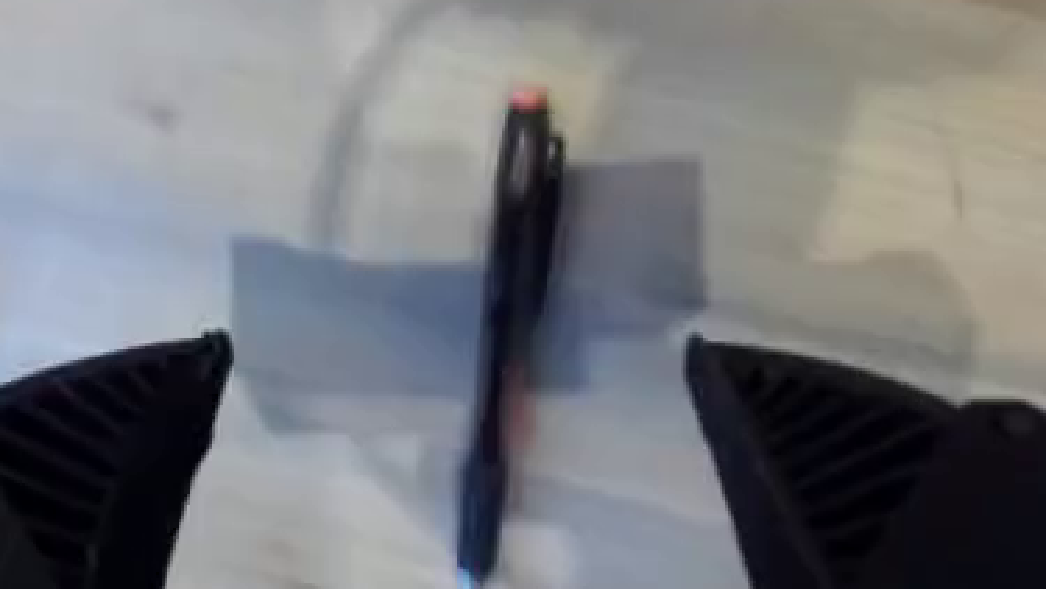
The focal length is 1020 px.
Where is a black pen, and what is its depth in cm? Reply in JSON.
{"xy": [531, 152], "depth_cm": 25.1}
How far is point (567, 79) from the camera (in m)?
0.255
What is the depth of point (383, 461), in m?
0.286
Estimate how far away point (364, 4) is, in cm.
25.5
